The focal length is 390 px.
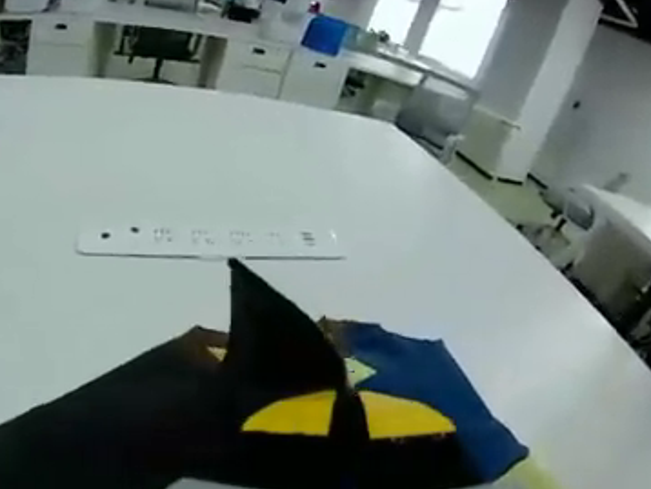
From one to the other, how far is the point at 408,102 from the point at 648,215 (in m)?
2.04

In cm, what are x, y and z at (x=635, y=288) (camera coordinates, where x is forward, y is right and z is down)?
(179.2, 190.9, 28.7)

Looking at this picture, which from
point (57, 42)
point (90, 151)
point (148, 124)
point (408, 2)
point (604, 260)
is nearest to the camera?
point (90, 151)

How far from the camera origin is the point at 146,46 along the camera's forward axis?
249.9cm

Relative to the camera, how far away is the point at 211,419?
0.768ft

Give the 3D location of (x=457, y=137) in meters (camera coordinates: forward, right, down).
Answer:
(2.258, 0.830, -0.677)

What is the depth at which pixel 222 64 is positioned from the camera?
6.524ft

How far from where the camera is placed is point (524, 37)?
139.32 inches

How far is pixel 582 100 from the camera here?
399.8cm

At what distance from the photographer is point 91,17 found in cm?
148.2

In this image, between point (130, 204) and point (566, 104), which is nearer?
point (130, 204)

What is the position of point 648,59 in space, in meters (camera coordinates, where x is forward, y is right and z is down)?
(3.092, 4.033, -2.317)

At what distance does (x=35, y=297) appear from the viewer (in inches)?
10.05

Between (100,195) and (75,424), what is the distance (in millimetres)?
285

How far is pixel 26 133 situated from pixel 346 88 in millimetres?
3089

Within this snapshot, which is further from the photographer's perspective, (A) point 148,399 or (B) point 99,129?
(B) point 99,129

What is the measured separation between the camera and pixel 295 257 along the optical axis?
42.4 centimetres

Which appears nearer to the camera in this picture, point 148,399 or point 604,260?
point 148,399

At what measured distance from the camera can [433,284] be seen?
18.24 inches

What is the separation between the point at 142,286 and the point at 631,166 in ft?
16.78

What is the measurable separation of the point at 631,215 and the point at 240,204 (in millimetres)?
2243

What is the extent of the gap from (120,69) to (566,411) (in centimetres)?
359.8

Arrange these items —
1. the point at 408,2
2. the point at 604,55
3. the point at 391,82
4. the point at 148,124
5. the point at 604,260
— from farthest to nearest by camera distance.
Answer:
1. the point at 408,2
2. the point at 604,55
3. the point at 391,82
4. the point at 604,260
5. the point at 148,124
